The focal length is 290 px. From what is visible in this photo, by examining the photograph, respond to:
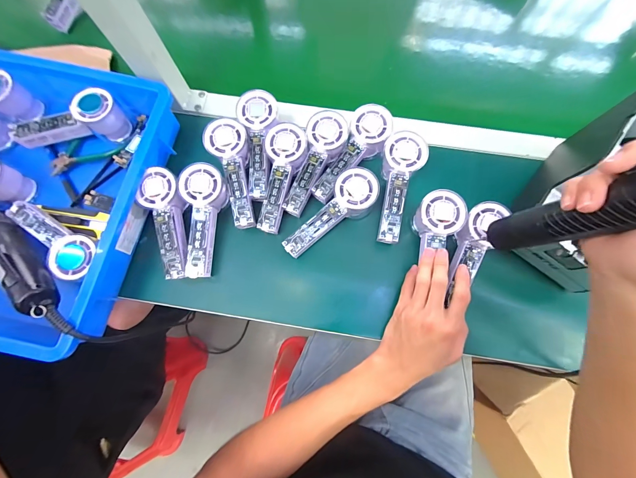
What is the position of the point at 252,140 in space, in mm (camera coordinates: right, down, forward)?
(-94, -140, 407)

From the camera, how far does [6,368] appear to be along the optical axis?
0.402 m

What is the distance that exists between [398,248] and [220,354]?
98.2 centimetres

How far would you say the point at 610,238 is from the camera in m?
0.209

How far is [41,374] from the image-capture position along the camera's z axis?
1.446 ft

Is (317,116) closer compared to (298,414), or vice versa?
(298,414)

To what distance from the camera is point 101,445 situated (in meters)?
0.531

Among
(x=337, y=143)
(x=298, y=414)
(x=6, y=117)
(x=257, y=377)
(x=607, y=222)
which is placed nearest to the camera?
(x=607, y=222)

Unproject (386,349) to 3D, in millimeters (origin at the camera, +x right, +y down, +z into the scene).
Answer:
(86, 138, 357)

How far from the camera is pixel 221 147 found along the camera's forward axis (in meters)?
0.391

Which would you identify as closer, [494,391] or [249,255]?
[249,255]

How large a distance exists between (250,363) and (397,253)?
3.137 feet

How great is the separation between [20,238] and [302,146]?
38.9cm

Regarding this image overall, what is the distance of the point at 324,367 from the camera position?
1.668 feet

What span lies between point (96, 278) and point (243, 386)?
0.975m

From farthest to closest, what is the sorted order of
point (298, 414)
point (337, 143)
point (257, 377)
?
point (257, 377)
point (337, 143)
point (298, 414)

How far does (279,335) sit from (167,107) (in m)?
0.940

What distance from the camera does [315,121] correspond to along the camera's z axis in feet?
1.296

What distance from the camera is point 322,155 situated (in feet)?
1.322

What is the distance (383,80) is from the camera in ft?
7.170

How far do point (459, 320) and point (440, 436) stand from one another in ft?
0.938

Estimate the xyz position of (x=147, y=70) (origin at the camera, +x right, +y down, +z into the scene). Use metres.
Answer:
(-0.235, -0.232, 0.397)

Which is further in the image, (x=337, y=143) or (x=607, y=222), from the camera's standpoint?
(x=337, y=143)
